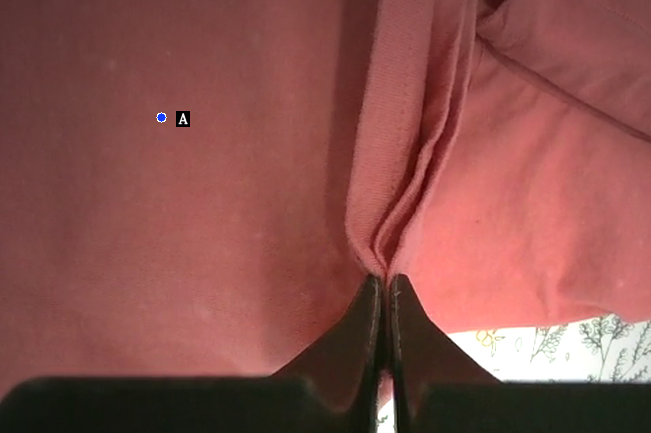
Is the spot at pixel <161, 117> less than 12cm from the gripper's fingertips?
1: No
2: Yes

2

